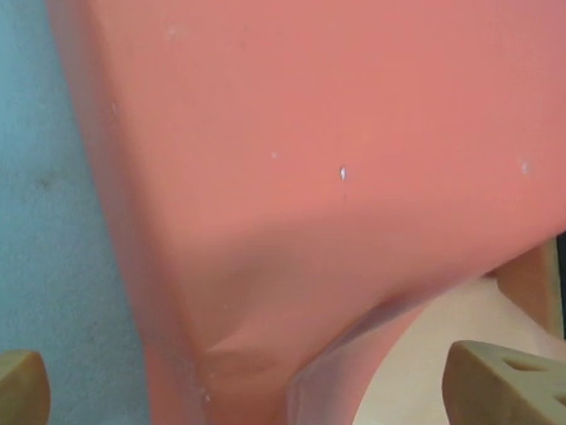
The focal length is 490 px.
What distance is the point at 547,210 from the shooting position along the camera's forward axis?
0.408 ft

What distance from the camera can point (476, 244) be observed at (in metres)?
0.113

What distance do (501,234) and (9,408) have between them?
107 millimetres

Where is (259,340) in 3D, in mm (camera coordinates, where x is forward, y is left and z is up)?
(89, 4, -23)

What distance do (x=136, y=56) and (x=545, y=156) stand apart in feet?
0.332

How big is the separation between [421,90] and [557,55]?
0.158ft

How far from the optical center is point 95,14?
87 mm

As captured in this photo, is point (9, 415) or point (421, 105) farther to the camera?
point (421, 105)

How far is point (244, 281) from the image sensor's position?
0.089m

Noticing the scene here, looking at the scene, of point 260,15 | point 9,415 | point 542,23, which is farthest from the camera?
point 542,23

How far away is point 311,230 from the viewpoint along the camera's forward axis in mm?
95

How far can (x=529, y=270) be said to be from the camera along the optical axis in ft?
0.560

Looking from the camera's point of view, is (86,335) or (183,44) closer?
(183,44)

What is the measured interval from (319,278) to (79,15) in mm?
69

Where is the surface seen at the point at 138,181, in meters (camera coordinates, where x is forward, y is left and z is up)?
(0.087, 0.026, 0.006)

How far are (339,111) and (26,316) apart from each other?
10.4 centimetres

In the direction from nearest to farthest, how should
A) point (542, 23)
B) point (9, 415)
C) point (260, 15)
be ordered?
point (9, 415)
point (260, 15)
point (542, 23)

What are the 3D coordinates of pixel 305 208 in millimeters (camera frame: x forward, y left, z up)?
(96, -4, 1)

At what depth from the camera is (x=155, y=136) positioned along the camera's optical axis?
0.087 meters

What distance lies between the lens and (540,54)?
0.131 metres

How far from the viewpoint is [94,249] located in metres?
0.145

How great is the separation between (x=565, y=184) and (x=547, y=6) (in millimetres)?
50
